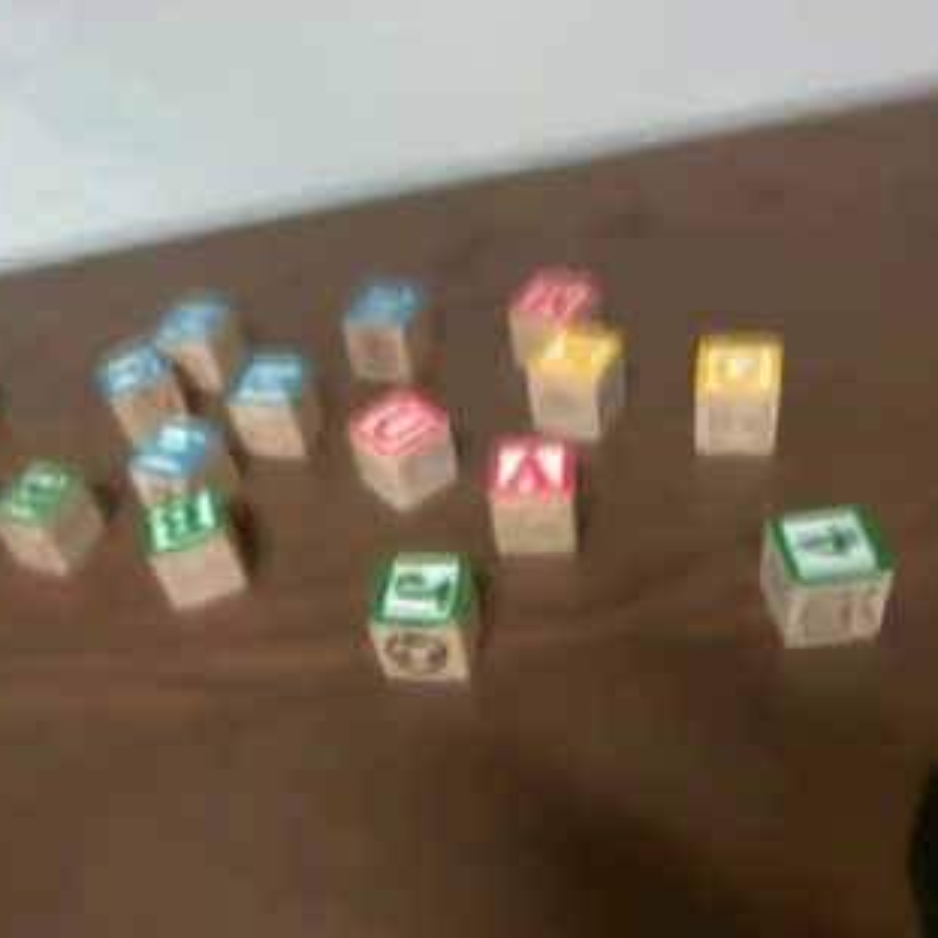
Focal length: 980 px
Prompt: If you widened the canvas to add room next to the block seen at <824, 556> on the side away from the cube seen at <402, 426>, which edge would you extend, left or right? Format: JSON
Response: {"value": "right"}

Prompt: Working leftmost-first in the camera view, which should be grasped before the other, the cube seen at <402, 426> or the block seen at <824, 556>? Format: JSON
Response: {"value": "the cube"}

